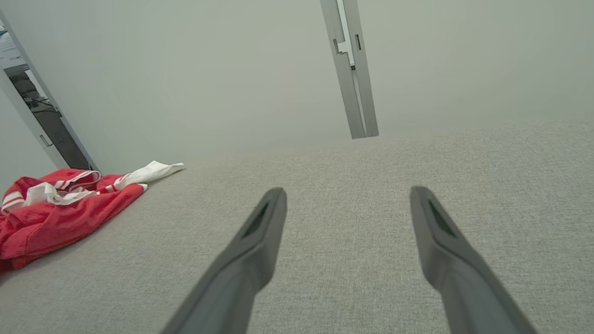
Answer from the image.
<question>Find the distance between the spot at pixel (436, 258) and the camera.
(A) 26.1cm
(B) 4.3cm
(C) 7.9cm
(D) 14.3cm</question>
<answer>C</answer>
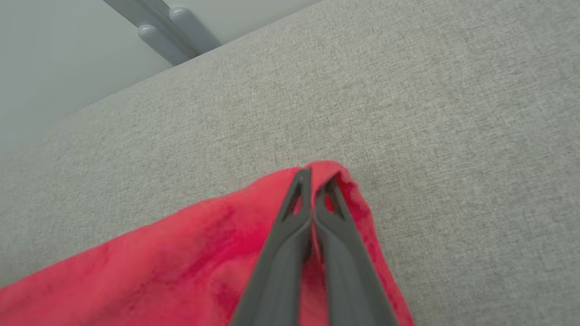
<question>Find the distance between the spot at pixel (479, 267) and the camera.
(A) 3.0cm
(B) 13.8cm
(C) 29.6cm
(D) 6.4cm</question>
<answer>B</answer>
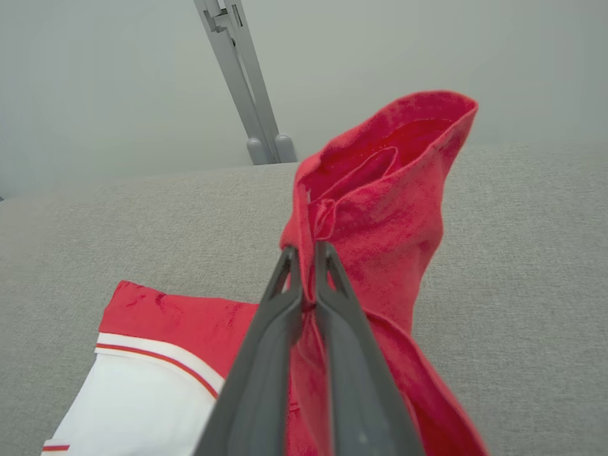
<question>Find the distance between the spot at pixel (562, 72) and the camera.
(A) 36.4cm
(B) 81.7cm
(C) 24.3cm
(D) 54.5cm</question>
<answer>D</answer>
